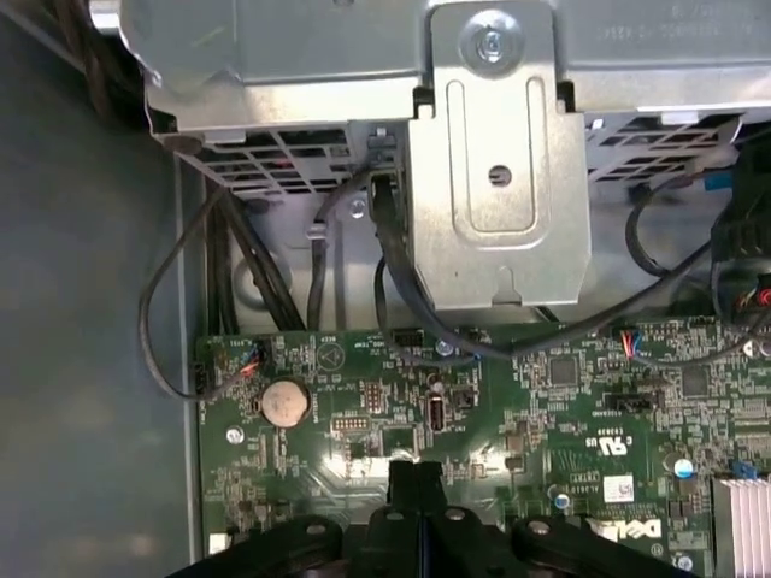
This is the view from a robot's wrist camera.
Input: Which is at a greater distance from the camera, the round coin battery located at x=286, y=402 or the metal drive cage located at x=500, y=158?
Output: round coin battery
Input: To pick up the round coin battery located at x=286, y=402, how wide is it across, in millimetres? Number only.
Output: 20
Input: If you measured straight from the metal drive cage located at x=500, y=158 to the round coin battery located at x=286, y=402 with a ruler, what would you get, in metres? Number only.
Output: 0.134
